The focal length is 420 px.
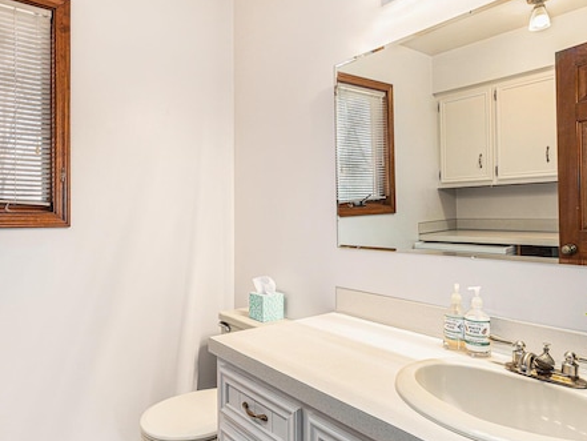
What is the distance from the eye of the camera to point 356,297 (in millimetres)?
1664

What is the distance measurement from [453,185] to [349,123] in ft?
1.72

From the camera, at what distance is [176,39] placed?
2173mm

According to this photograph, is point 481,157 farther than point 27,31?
No

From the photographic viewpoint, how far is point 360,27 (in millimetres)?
1674

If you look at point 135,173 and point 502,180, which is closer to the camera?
point 502,180

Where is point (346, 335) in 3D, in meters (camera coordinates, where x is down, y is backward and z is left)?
(0.38, -1.40, -0.17)

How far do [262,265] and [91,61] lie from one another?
127 centimetres

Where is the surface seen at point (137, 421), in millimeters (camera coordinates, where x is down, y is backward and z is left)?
(991, -2009, 770)

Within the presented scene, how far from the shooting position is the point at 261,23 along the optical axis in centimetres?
218

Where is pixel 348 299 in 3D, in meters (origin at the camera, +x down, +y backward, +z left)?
(0.32, -1.70, -0.21)

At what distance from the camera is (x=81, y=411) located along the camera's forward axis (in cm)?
184

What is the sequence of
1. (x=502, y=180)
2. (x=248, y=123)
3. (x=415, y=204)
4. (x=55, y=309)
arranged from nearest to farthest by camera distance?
(x=502, y=180)
(x=415, y=204)
(x=55, y=309)
(x=248, y=123)

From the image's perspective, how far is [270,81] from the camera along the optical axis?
211 cm

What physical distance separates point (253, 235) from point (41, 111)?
1140 millimetres

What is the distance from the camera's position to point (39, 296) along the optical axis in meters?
1.74

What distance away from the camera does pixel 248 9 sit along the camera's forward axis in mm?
2286

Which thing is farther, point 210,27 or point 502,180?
point 210,27

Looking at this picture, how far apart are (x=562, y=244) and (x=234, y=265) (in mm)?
1626

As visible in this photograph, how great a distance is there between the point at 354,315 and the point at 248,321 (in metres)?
0.55

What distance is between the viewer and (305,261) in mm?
1931

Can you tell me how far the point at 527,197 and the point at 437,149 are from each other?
329 millimetres

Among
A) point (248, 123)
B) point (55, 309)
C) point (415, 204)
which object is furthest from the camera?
point (248, 123)
